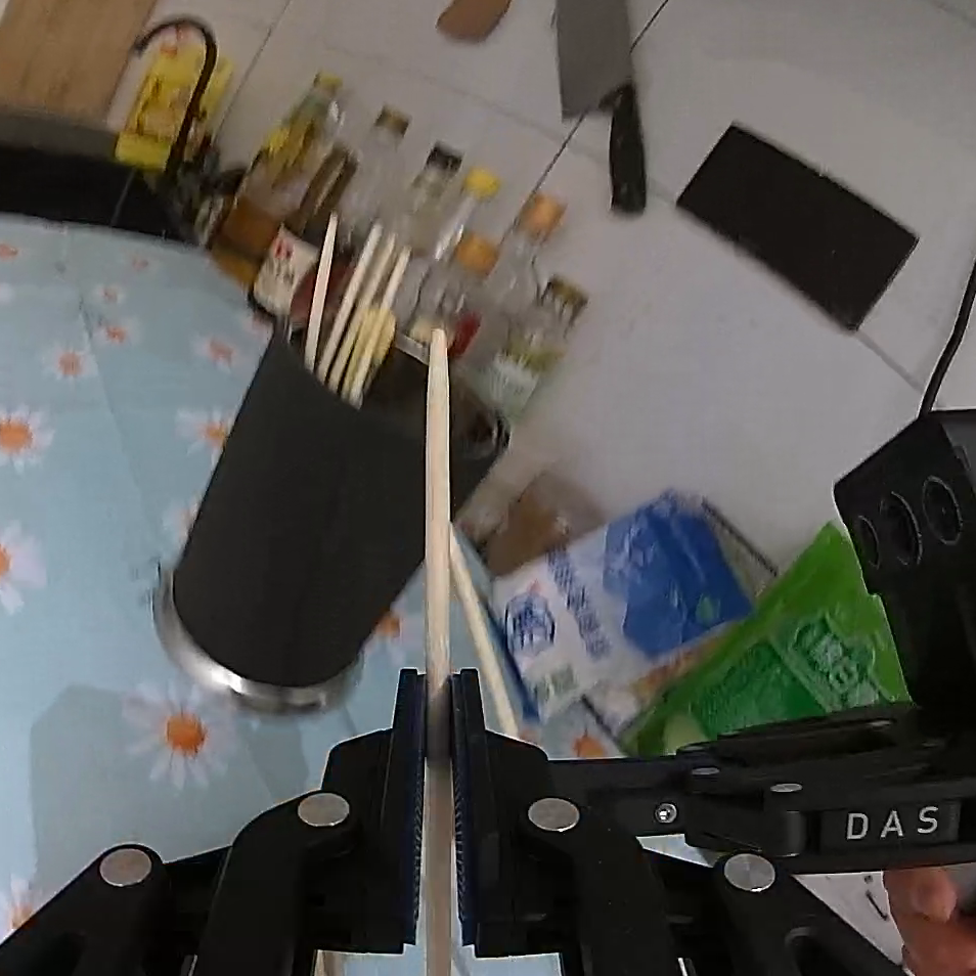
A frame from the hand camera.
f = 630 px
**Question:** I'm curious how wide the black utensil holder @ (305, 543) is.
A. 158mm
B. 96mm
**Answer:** B.

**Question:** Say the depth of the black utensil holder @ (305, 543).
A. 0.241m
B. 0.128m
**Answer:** A.

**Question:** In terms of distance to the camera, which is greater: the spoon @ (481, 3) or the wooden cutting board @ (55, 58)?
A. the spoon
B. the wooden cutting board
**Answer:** B.

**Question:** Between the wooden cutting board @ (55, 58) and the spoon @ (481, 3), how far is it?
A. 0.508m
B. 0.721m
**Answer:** B.

